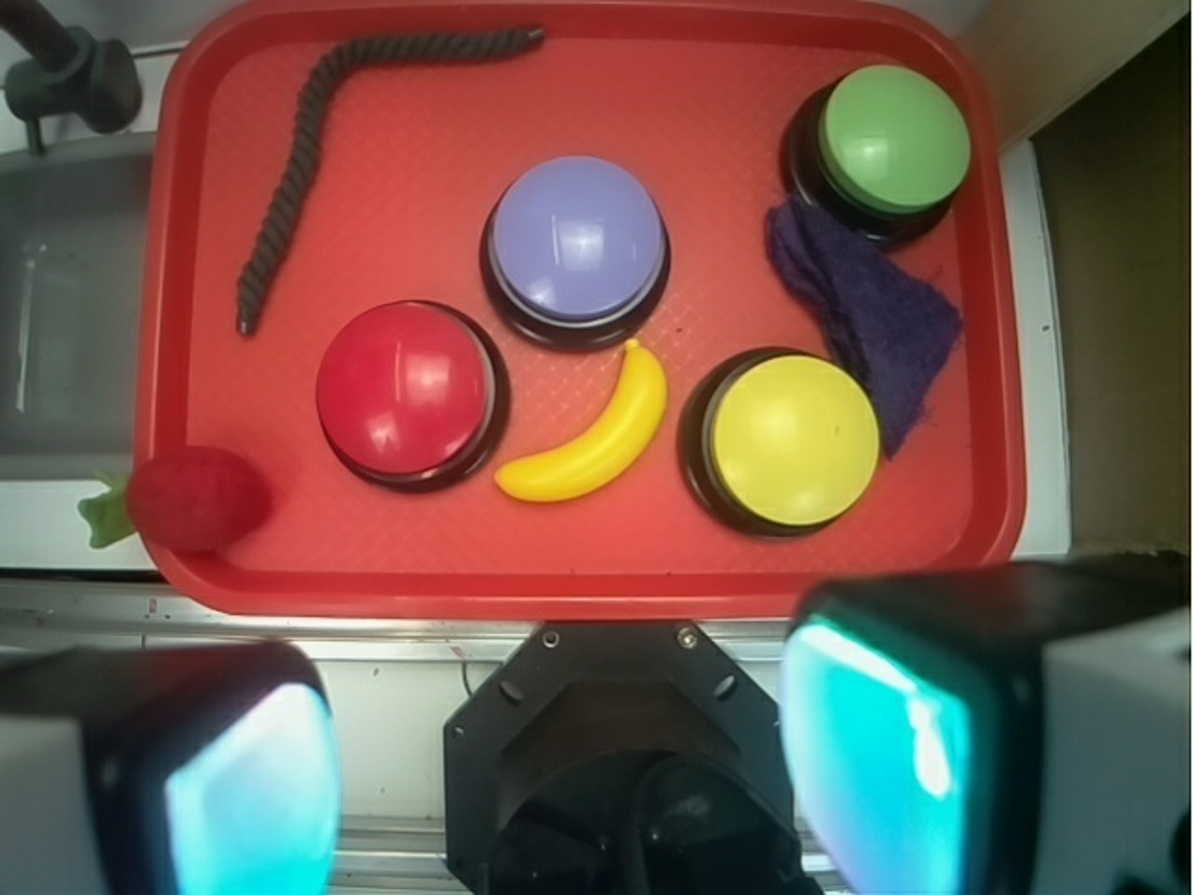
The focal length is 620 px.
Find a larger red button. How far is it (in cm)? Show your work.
Location: (405, 386)
Endpoints: (369, 312), (453, 479)
Size in pixels = √((453 − 369)² + (479 − 312)²) = 187 px
Physical size ≈ 7.7 cm
Distance = focal length × physical size ÷ size in pixels = 620 × 7.7 ÷ 187 = 25.5 cm
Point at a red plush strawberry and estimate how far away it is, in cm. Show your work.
Location: (192, 500)
Endpoints: (127, 499), (269, 499)
Size in pixels = 269 − 127 = 142 px
Physical size ≈ 5.6 cm
Distance = focal length × physical size ÷ size in pixels = 620 × 5.6 ÷ 142 = 24.5 cm
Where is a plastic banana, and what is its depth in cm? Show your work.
Location: (591, 439)
Endpoints: (529, 502), (662, 369)
Size in pixels = √((662 − 529)² + (502 − 369)²) = 188 px
Physical size ≈ 8.1 cm
Distance = focal length × physical size ÷ size in pixels = 620 × 8.1 ÷ 188 = 26.7 cm
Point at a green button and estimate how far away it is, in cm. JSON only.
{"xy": [895, 140], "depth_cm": 25.8}
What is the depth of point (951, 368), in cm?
28.7
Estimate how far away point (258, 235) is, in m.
0.277
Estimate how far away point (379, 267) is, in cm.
28.4
